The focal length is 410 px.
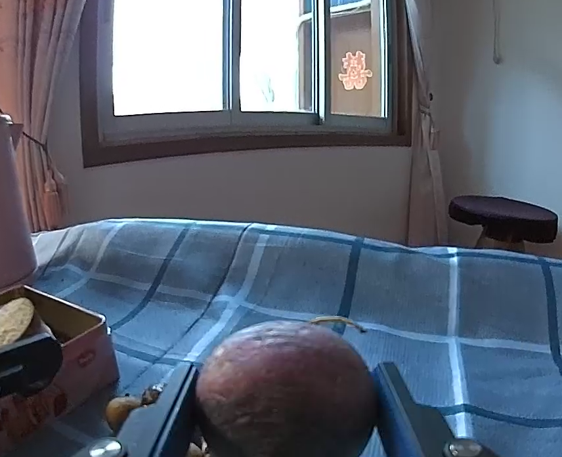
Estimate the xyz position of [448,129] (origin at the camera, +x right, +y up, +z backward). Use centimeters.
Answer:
(110.7, 68.4, -246.8)

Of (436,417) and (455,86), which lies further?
(455,86)

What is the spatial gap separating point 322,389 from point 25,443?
0.750 ft

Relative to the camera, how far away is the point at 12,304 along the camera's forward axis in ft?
0.504

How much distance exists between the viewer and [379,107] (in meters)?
2.329

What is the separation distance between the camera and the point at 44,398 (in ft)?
0.701

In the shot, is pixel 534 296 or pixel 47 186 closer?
pixel 534 296

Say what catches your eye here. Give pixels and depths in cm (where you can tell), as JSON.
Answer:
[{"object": "tin", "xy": [58, 371]}, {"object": "round purple fruit", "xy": [285, 413], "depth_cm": 8.6}]

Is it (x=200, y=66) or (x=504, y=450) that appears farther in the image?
(x=200, y=66)

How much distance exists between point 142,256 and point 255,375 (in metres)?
0.404

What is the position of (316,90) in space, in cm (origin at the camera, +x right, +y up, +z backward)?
(17.5, 68.7, -190.6)

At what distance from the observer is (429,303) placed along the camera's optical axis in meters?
0.361

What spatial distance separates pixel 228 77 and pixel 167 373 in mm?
1463

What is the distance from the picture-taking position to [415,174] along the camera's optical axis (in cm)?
240.5

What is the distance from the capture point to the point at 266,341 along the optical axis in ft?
0.331

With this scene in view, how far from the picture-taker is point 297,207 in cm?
184.4

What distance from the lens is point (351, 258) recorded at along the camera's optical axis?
0.412m

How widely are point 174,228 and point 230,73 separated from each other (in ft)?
4.025
